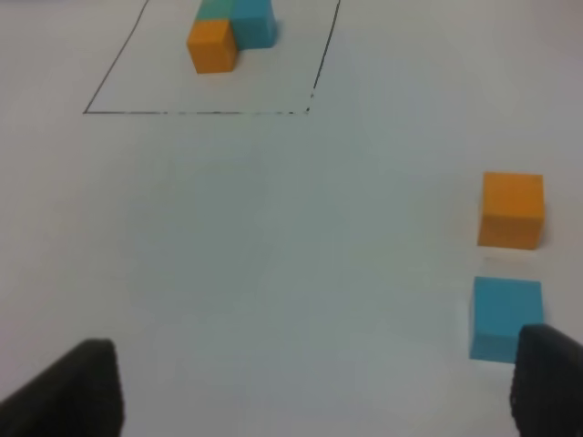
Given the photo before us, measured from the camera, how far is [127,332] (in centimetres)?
39.0

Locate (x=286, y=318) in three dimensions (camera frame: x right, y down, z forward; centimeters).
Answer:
(-0.5, 6.8, 38.1)

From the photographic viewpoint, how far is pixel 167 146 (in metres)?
0.508

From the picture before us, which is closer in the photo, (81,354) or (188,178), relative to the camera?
(81,354)

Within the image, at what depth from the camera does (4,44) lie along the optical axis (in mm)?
658

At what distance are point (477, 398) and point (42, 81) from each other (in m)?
0.527

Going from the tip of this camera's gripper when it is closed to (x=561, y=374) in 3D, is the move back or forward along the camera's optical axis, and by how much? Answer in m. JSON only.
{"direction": "back", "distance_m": 0.021}

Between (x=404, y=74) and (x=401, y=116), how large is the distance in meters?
0.058

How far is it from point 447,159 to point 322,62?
0.178 metres

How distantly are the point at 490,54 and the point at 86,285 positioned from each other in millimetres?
412

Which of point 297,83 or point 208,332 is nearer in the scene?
point 208,332

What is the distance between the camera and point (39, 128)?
0.548 metres

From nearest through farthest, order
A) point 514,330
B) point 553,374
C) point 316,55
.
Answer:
point 553,374 → point 514,330 → point 316,55

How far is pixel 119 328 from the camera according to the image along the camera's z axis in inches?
15.48

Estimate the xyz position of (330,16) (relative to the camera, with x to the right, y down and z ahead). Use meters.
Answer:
(0.040, -0.219, 0.603)

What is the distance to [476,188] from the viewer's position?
43.0 centimetres

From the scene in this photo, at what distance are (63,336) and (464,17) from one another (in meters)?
0.474

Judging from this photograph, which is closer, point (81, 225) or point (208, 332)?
point (208, 332)

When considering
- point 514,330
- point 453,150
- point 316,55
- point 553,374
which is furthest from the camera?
point 316,55

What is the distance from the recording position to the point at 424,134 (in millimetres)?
473

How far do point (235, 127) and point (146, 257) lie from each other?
15.3 centimetres

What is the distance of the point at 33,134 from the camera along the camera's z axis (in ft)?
1.784

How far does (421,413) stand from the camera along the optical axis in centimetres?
33.0

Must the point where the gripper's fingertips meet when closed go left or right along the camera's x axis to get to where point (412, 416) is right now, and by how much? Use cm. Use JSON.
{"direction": "right", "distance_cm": 6.7}

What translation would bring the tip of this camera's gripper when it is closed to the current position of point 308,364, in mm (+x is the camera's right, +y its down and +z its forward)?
(7, 64, 237)

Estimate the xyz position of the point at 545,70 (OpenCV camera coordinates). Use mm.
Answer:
(226, -133, 502)

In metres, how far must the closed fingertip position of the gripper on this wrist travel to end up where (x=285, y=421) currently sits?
0.236
